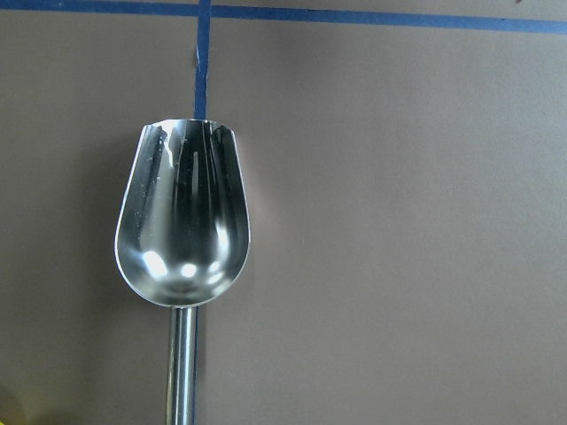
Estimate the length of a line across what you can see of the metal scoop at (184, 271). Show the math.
Physical size ~ 8.8 cm
Opposite edges: (115, 254), (231, 283)
Size in the image = sqrt((231 - 115)**2 + (283 - 254)**2) = 120 px
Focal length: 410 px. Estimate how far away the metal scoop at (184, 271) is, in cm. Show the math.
Distance = focal length * physical size / size in the image = 410 * 8.8 / 120 = 30.1 cm
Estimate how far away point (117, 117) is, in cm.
34.1
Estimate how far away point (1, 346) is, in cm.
34.4
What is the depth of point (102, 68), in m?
0.340
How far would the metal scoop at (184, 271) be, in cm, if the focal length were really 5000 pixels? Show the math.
Distance = focal length * physical size / size in the image = 5000 * 8.8 / 120 = 366.7 cm
